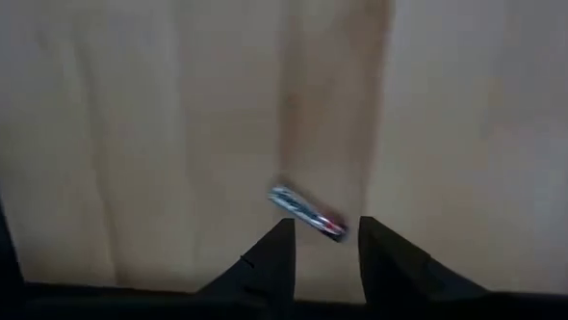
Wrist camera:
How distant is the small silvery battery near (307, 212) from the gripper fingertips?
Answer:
About 5.4 cm straight-line.
